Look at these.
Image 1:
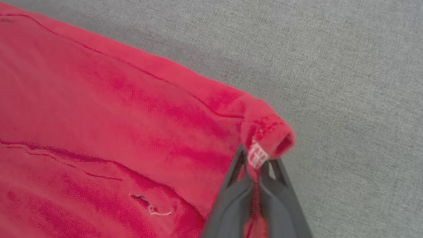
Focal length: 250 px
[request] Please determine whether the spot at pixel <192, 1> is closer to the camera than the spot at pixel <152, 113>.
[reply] No.
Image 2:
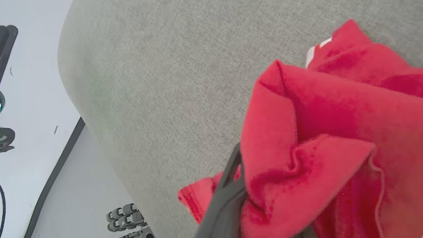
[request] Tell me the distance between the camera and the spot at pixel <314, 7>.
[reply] 6.0 inches.
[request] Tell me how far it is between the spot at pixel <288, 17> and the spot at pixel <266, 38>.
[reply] 0.8 inches.
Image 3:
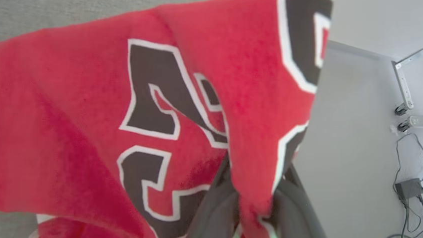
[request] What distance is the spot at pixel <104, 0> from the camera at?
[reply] 11.0 inches.
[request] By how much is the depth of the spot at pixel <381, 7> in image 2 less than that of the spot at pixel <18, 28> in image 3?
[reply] 4.3 inches.
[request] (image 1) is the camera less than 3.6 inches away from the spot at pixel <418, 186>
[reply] No.
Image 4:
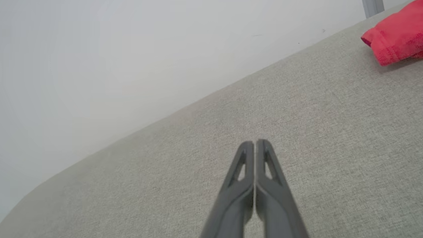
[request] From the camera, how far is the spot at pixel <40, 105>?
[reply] 28.3 inches.
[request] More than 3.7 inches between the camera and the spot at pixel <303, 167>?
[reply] Yes.
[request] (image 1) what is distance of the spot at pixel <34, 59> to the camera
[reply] 9.3 inches.
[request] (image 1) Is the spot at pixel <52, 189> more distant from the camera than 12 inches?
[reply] No.
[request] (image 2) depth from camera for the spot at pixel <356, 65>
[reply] 4.7 inches.
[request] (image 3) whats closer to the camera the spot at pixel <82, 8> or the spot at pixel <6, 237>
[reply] The spot at pixel <6, 237>.
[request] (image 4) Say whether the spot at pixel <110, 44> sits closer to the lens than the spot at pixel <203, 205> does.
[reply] No.
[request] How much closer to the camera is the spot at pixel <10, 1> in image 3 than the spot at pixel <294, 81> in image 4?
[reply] 3.2 inches.
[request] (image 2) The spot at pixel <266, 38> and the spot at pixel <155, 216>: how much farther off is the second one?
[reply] 3.1 inches.
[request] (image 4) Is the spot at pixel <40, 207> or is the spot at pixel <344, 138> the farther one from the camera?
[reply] The spot at pixel <40, 207>.
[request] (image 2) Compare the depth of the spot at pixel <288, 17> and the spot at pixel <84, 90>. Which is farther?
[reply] The spot at pixel <84, 90>.
